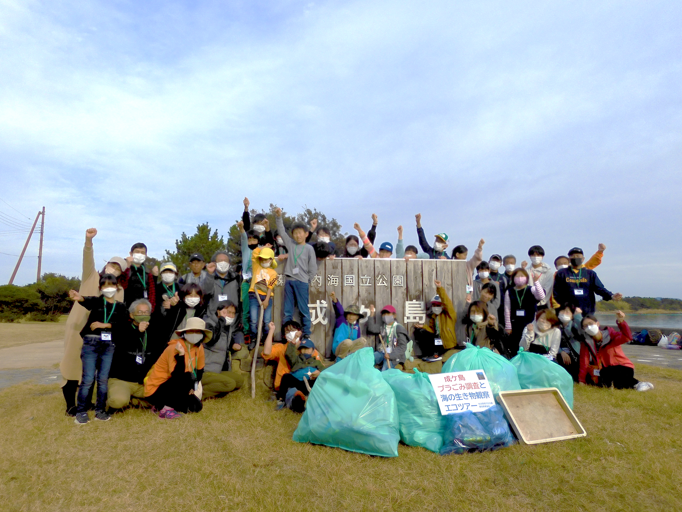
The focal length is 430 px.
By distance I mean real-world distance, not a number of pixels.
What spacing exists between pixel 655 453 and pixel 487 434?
1286mm

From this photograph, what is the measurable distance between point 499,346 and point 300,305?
9.67 feet

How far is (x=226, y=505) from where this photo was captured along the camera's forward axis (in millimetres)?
2625

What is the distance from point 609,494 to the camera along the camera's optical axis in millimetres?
2729

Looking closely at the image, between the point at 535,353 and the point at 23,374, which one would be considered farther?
the point at 23,374

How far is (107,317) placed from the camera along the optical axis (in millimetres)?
4668

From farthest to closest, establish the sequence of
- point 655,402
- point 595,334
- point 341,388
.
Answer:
point 595,334, point 655,402, point 341,388

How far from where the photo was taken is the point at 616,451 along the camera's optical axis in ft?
11.2

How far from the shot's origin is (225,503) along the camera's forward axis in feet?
8.66

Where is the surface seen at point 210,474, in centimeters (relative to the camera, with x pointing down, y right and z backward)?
(158, -95, -310)

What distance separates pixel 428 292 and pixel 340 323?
5.36 ft

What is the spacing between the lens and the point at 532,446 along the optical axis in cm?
355

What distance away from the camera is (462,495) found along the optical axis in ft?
8.96

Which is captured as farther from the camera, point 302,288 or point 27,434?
point 302,288

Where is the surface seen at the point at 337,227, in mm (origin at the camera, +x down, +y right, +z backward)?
(-1648, -223, -24359)

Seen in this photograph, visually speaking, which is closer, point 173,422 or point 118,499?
point 118,499

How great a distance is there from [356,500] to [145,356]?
3.64 metres

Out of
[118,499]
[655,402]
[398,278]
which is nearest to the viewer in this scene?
[118,499]

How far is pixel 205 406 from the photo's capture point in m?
5.07

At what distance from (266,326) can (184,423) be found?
1973mm

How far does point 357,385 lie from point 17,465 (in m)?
2.70

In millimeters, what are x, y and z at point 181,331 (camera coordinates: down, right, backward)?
(856, -1803, -4836)

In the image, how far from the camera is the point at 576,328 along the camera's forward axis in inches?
241
